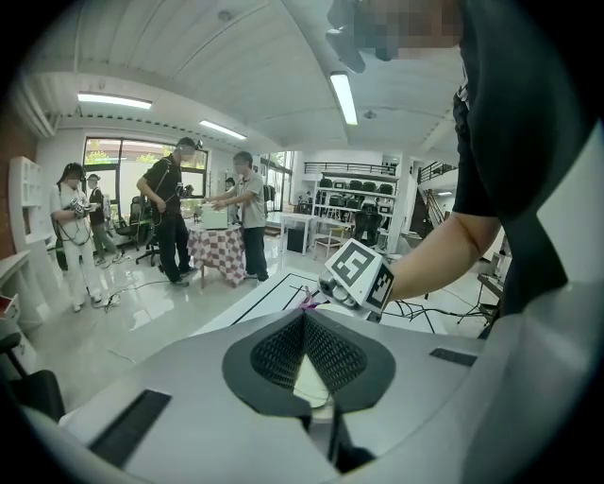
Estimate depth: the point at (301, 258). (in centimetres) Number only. 294.3
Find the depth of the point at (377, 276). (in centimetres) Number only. 16.6
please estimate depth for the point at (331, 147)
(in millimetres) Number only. 3774
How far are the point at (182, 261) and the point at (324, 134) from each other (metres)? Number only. 4.408
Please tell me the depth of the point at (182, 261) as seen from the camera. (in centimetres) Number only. 166.3
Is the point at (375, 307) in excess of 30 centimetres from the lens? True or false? False.
